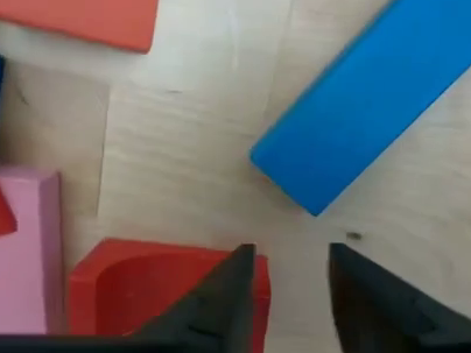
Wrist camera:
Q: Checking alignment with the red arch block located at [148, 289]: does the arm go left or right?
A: left
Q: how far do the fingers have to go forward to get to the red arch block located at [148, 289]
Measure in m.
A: 0.009 m
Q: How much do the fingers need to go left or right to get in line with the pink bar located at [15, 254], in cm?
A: 9.0 cm left
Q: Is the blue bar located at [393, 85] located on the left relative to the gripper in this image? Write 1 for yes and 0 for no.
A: 0
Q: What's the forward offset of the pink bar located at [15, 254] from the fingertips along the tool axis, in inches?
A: 0.5 in
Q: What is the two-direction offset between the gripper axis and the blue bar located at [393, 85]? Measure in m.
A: 0.030 m right, 0.046 m up
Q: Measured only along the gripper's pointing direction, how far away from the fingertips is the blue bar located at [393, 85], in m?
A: 0.019 m
